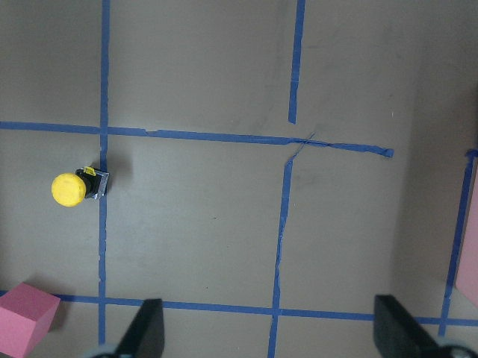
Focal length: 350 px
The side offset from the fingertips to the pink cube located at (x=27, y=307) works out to 28.8 centimetres left.
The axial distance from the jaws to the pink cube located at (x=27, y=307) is 26.7 centimetres.
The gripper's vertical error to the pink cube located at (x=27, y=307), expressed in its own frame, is 13.5 centimetres down.
